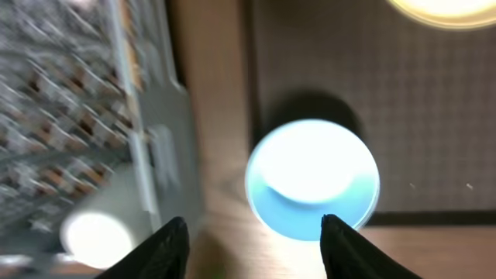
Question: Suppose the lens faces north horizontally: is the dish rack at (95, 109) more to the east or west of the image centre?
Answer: west

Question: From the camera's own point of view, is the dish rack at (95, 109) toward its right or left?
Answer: left

